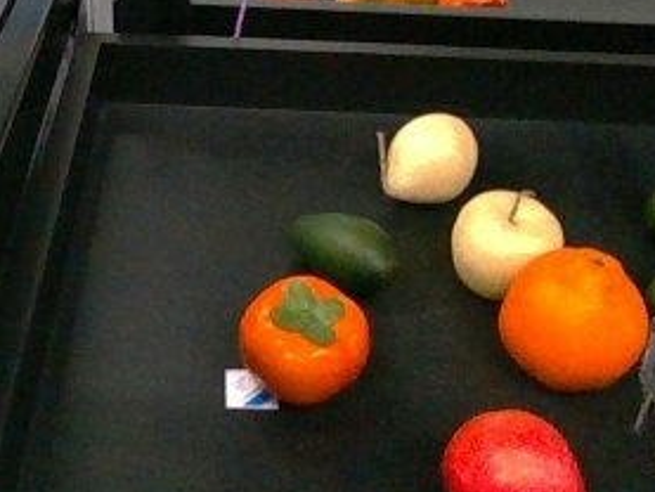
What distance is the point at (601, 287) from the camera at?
around 66.7 cm
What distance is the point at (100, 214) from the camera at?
around 80.7 cm
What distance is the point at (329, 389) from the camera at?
around 64.3 cm
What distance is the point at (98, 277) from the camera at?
around 74.1 cm
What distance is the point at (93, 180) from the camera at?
around 84.4 cm
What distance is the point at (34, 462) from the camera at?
around 59.5 cm
